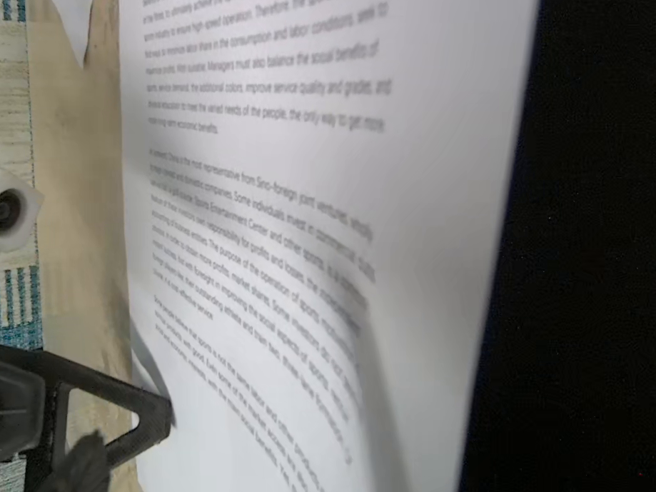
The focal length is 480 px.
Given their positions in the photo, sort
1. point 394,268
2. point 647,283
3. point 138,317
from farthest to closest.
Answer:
point 138,317 > point 394,268 > point 647,283

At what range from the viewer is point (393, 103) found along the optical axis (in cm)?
9.4

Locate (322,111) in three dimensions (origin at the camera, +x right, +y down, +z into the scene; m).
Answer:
(-0.002, -0.029, 0.110)

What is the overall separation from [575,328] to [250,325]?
9.4 centimetres

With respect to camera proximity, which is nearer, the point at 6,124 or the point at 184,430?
the point at 184,430

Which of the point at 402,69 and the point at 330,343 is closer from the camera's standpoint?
the point at 402,69

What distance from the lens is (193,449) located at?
0.205 metres

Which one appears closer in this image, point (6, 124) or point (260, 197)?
point (260, 197)

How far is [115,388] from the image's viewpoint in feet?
0.716

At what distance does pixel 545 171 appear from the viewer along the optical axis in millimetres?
82

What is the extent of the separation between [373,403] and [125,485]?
0.242m

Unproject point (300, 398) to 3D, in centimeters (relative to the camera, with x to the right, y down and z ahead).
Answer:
(-0.9, 3.9, 14.1)

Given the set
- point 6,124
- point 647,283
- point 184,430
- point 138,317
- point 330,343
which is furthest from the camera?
point 6,124

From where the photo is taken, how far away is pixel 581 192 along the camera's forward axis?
7.9 centimetres

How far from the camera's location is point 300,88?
11.5 cm

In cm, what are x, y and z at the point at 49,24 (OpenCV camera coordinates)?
(-20.0, -14.9, 30.4)

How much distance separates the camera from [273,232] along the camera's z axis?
0.135 meters

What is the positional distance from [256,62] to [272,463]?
0.115 m

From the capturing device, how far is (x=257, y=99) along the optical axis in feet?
0.426

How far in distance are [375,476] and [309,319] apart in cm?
4.5

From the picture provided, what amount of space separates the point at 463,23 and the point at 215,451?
0.164m

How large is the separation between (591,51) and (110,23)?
0.212 m

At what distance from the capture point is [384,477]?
0.089 meters
